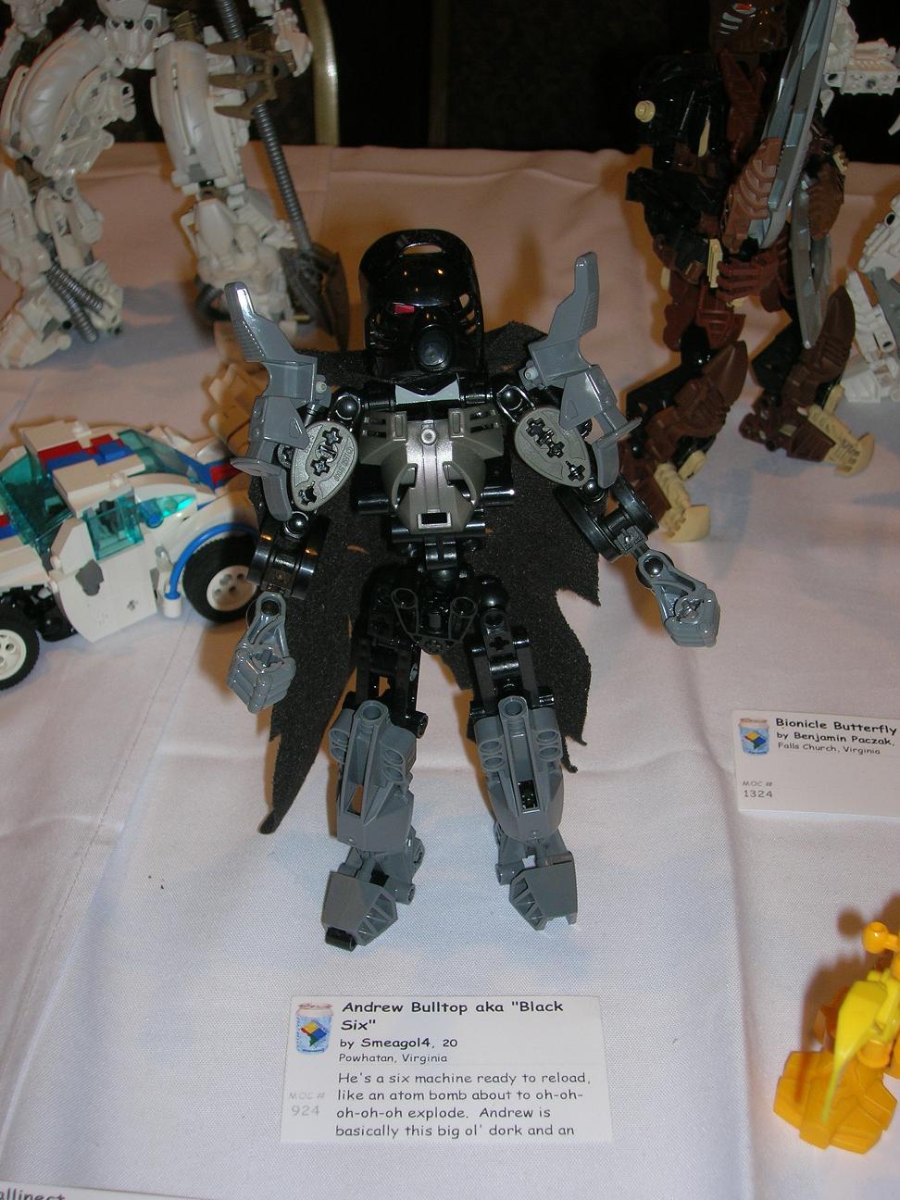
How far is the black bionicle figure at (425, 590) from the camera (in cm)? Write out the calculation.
Opposite edges: (384, 236), (380, 935)
True size ≈ 18.7 cm
Size in the image = √((384 - 380)² + (935 - 236)²) = 699 px
Focal length ≈ 1590 px
Depth = focal length × true size / size in the image = 1590 × 18.7 / 699 = 42.5 cm
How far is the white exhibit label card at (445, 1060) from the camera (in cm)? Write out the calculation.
Opposite edges: (285, 1068), (607, 1068)
True size ≈ 9.0 cm
Size in the image = 607 - 285 = 322 px
Depth = focal length × true size / size in the image = 1590 × 9.0 / 322 = 44.4 cm
